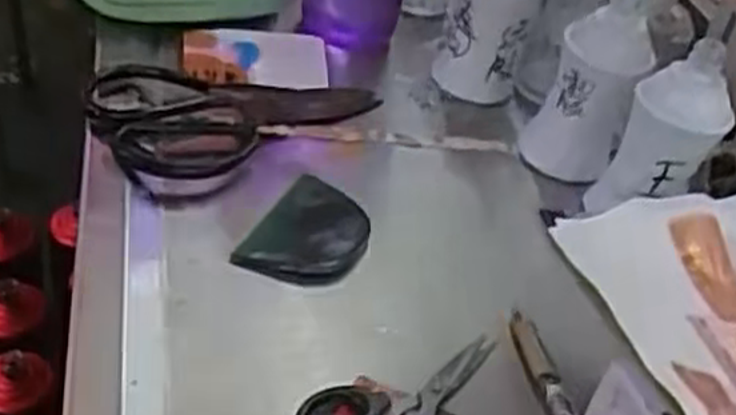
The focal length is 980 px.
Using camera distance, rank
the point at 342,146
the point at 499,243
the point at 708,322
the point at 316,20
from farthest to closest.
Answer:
the point at 316,20 → the point at 342,146 → the point at 499,243 → the point at 708,322

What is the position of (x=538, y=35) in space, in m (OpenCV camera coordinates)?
(0.117, -0.119, 0.700)

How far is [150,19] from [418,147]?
0.201m

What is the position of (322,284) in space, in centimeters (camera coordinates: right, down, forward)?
(-2.4, 4.0, 50.7)

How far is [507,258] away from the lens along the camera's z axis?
55.3cm

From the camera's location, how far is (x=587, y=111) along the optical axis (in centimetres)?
62.4

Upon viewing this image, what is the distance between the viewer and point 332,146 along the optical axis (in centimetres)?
62.1

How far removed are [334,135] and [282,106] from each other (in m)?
0.038

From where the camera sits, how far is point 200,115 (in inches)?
23.38

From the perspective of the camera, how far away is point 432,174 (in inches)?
24.47

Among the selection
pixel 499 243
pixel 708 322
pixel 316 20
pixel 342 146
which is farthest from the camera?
pixel 316 20

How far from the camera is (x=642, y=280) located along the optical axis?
47.7cm

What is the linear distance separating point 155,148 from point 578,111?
262mm

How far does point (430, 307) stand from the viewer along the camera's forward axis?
506 mm

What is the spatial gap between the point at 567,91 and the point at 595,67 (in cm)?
2.2

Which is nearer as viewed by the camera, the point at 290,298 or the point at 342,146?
the point at 290,298

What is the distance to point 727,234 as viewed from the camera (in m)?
0.519

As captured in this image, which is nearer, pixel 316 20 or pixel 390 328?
pixel 390 328

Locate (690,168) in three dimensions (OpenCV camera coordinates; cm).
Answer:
(18.2, -2.2, 57.6)

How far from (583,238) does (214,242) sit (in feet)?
0.614

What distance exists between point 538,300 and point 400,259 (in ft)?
0.250

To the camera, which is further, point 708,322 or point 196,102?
point 196,102

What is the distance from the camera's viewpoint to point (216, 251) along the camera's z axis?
509 millimetres
